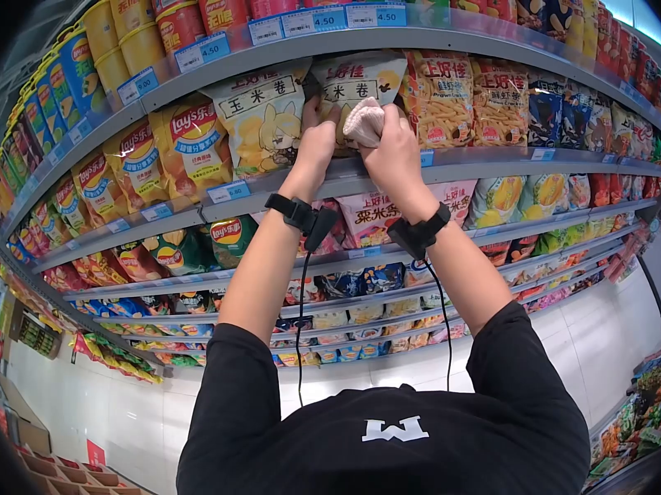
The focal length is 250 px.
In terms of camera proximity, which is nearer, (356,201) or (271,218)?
(271,218)

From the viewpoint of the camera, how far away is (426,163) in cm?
40.4

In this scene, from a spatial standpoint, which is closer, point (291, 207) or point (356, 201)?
point (291, 207)

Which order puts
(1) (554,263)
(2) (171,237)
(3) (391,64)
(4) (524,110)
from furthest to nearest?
(1) (554,263) > (2) (171,237) > (4) (524,110) > (3) (391,64)

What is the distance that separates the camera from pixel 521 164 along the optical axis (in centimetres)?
42.3

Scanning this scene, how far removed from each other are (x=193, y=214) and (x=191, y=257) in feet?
0.64

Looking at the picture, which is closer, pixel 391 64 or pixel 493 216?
pixel 391 64

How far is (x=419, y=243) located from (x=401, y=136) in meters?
0.15

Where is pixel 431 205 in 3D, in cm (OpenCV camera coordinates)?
(13.3, -5.6, 31.3)

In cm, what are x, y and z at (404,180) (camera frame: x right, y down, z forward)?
(9.4, -8.6, 30.9)

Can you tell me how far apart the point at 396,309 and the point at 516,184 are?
0.64m

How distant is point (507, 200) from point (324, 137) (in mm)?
471

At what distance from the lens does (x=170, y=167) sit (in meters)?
0.37

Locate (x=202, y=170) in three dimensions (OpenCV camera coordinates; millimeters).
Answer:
(-224, -133, 388)

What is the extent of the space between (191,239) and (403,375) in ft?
4.36

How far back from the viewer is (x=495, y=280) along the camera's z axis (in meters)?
0.30

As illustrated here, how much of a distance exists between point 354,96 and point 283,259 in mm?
257

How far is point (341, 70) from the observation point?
0.32 metres

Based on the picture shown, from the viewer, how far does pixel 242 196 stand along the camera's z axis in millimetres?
437

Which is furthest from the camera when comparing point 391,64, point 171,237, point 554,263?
point 554,263

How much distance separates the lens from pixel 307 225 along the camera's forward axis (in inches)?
13.88

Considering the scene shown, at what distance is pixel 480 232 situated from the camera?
1.948 feet

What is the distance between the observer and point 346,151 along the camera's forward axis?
40.5 cm
